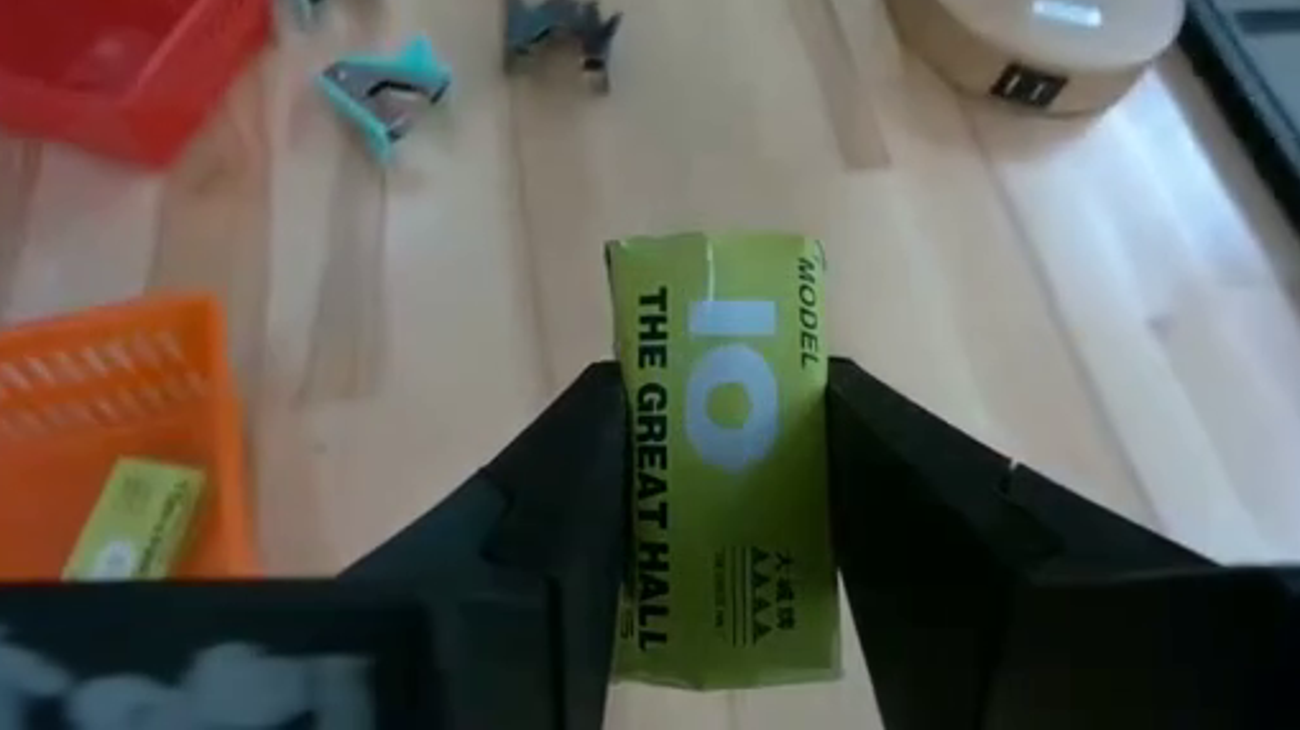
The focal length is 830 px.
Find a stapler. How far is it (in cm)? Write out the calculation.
Location: (374, 88)
Endpoints: (347, 121), (434, 49)
Size in pixels = √((434 − 347)² + (121 − 49)²) = 113 px
Actual size ≈ 4.6 cm
Distance = focal length × actual size ÷ size in pixels = 830 × 4.6 ÷ 113 = 33.8 cm
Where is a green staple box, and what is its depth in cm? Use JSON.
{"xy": [726, 624], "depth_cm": 9.4}
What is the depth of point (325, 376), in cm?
29.7
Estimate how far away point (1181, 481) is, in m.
0.317
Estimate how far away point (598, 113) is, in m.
0.370
